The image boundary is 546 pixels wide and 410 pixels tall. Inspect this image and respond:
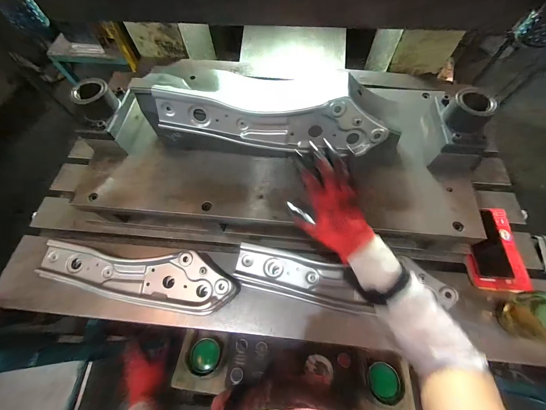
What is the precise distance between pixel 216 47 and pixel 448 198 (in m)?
1.096

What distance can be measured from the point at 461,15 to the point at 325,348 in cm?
65.1

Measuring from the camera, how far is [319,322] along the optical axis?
0.523m

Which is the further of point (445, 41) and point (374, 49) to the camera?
point (374, 49)

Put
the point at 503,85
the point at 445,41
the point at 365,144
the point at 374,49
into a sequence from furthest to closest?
1. the point at 503,85
2. the point at 374,49
3. the point at 445,41
4. the point at 365,144

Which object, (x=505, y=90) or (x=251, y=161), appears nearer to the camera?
(x=251, y=161)

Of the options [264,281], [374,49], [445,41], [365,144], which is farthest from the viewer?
[374,49]

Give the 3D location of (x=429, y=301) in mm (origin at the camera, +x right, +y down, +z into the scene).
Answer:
(210, 129, 325)

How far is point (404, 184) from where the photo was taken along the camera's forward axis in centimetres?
50.7

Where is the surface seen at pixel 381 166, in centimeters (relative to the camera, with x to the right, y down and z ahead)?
(22.9, -8.1, 51.4)

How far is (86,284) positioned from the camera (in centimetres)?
53.0

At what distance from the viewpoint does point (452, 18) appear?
0.267 metres

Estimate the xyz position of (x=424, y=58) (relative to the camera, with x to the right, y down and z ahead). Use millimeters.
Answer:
(472, -458, 757)

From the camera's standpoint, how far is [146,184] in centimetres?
53.3

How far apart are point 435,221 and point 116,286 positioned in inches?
26.74

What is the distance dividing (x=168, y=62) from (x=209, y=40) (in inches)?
9.71

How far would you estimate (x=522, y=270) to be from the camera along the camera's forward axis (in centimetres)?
54.0

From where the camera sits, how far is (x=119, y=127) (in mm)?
523

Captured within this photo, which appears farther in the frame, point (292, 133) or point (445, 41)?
point (445, 41)

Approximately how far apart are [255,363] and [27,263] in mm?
609

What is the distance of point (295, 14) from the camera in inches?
11.77

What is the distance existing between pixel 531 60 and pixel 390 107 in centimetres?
154.3

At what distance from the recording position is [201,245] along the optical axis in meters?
0.656
